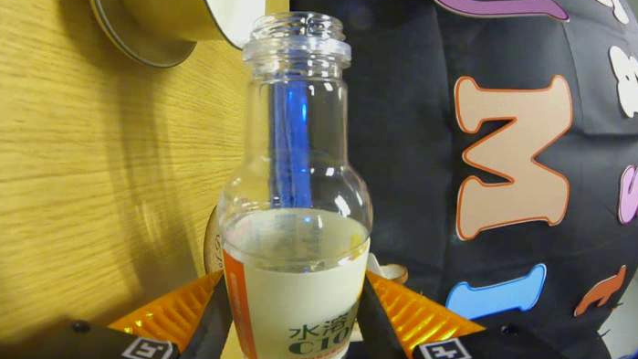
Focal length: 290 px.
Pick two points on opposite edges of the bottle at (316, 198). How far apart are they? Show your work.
Real size ≈ 5.4 cm
Opposite edges: (219, 198), (369, 198)
Size in pixels = 369 − 219 = 150 px
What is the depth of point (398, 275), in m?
0.440
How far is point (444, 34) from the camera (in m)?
0.544
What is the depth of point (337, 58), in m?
0.097
